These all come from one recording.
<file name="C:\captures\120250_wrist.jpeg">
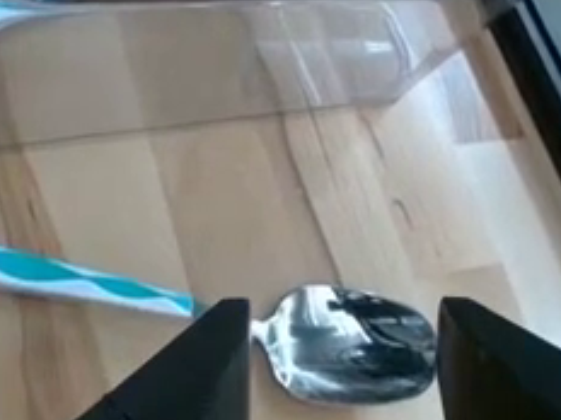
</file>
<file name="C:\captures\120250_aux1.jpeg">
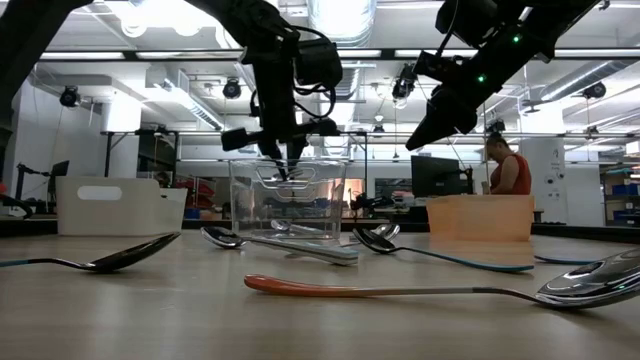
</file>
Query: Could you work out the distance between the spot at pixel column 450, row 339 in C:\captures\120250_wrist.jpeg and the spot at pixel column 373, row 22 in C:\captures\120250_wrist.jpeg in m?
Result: 0.167 m
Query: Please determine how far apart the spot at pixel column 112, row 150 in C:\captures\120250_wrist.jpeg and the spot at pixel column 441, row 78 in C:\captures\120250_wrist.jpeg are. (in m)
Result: 0.157 m
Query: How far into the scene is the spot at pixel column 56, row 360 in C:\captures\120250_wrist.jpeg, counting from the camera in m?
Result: 0.234 m
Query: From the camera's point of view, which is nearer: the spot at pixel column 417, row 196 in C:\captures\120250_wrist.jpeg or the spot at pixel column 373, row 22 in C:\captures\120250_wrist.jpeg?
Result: the spot at pixel column 373, row 22 in C:\captures\120250_wrist.jpeg
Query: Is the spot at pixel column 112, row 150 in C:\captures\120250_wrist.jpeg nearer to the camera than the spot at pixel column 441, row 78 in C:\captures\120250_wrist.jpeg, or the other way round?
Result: the spot at pixel column 112, row 150 in C:\captures\120250_wrist.jpeg
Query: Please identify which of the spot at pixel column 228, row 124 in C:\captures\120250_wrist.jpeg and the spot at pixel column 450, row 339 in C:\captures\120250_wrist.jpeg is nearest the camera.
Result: the spot at pixel column 450, row 339 in C:\captures\120250_wrist.jpeg
